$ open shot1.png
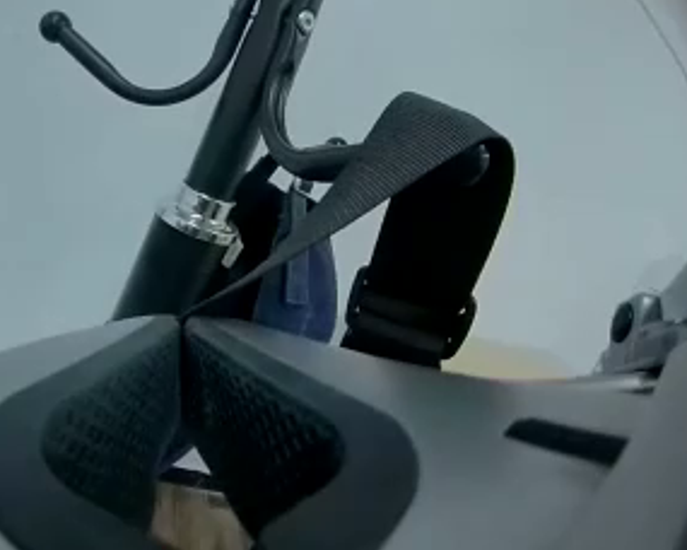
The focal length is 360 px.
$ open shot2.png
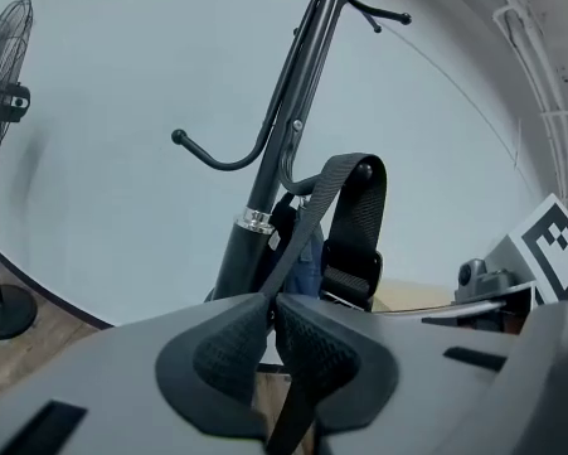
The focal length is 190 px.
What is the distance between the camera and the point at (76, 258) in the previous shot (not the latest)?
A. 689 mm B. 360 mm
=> A.
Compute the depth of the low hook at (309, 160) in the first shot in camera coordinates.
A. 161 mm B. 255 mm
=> A.
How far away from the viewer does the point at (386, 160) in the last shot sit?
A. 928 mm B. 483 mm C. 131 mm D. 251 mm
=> A.
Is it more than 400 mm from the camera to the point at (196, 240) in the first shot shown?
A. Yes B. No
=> B.
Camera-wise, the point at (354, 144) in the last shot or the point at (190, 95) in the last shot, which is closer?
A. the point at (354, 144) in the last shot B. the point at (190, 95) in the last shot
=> B.
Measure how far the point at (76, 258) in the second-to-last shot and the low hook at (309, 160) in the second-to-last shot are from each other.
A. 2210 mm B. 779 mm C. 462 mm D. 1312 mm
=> B.
